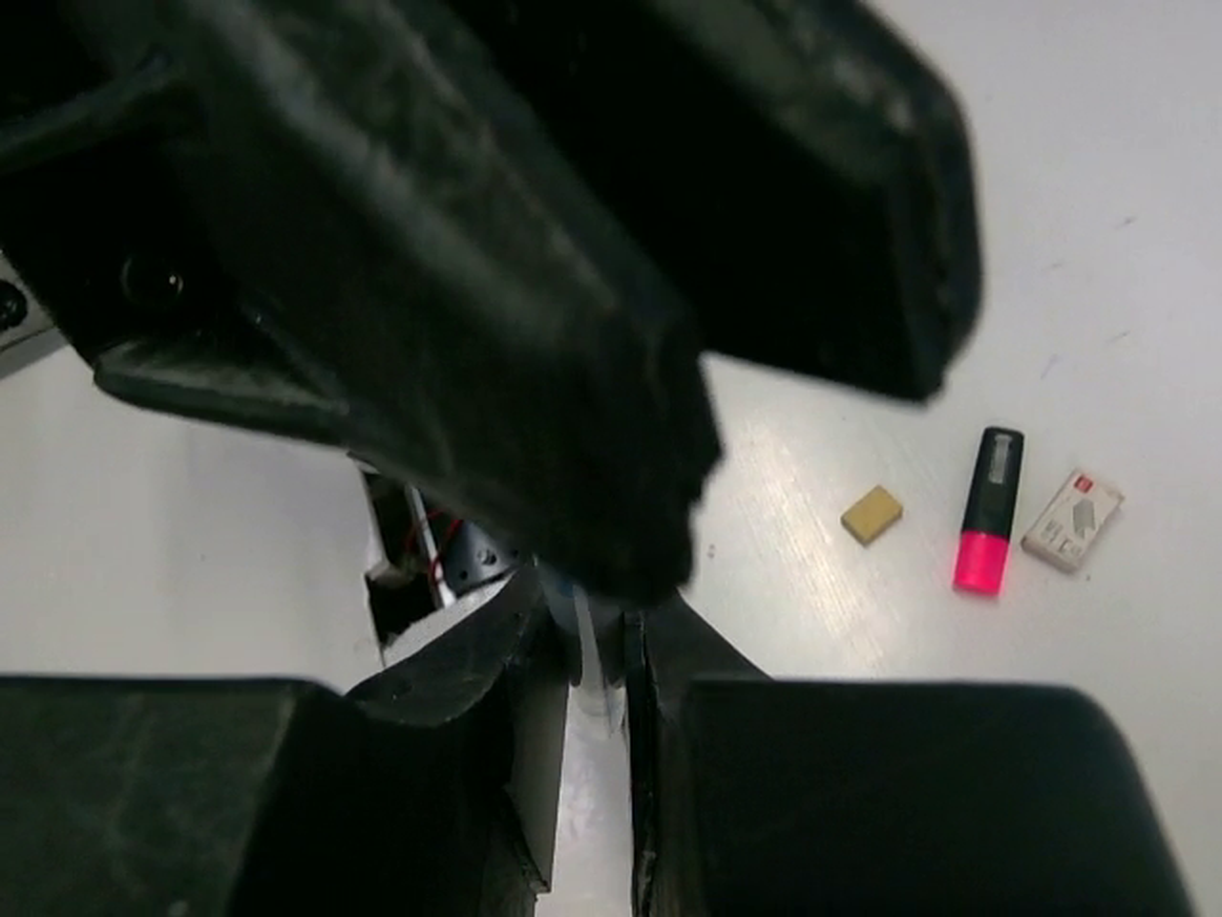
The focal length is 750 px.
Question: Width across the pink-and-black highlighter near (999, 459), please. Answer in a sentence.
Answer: The pink-and-black highlighter near (999, 459) measures 2.6 centimeters across.

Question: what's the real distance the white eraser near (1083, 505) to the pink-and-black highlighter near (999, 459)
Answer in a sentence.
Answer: Taking depth into account, the white eraser near (1083, 505) and the pink-and-black highlighter near (999, 459) are 5.2 centimeters apart.

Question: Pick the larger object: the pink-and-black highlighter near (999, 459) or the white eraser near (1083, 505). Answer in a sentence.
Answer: The bigger of the two, the pink-and-black highlighter near (999, 459) or the white eraser near (1083, 505), is the pink-and-black highlighter.

